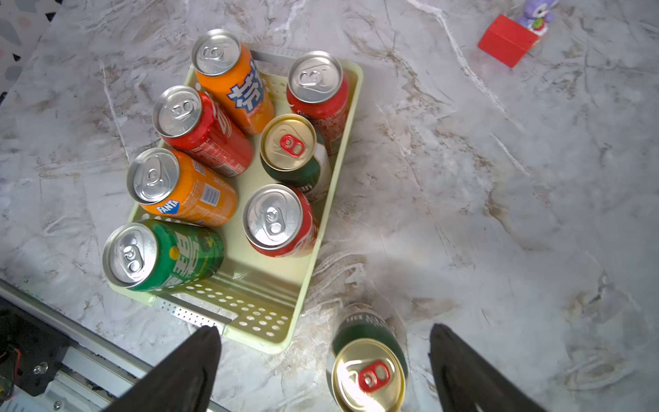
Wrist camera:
1. Measure the small red block for me, longest side.
57 mm
